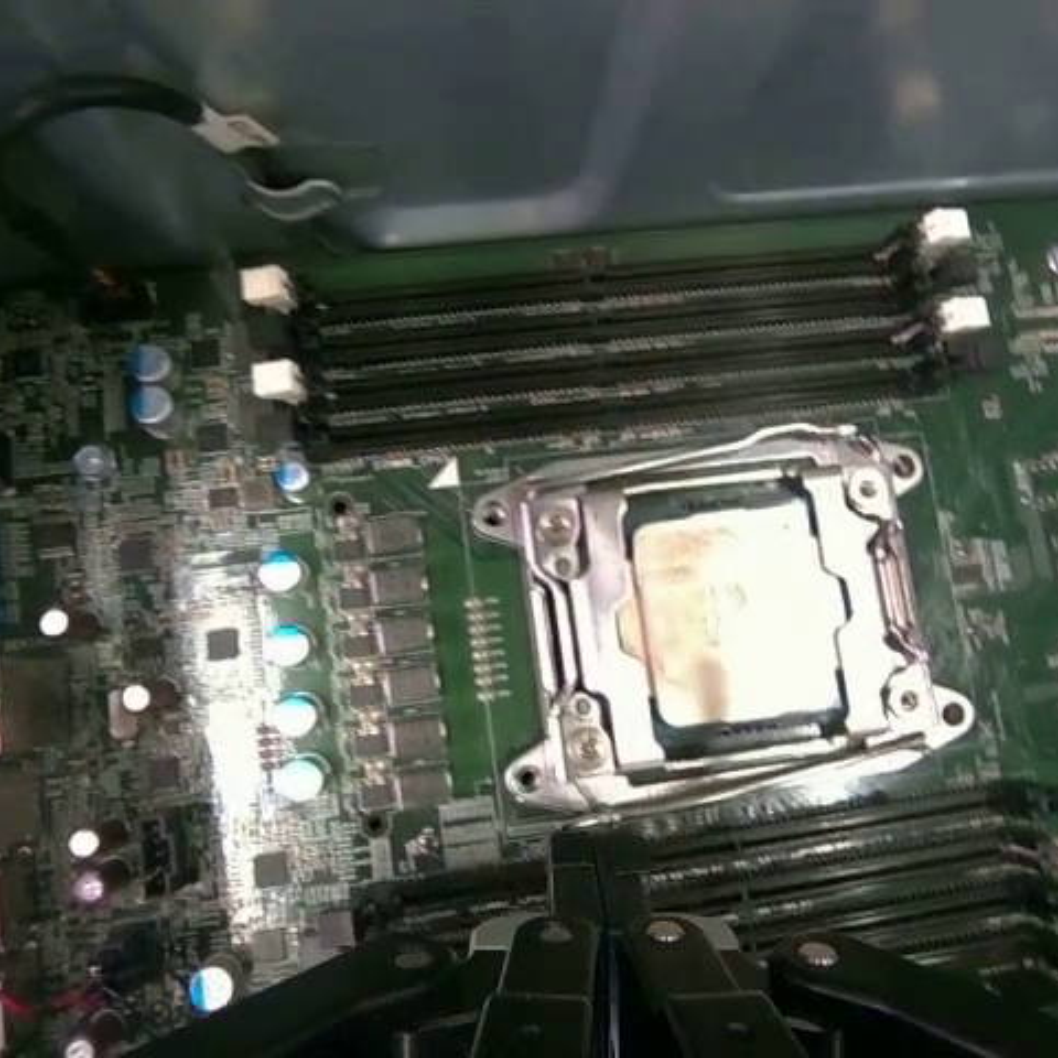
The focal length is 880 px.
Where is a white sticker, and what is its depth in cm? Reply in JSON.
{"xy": [232, 133], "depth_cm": 15.2}
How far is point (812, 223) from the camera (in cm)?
20.5
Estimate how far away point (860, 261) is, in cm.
20.2
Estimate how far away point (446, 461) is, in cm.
19.0
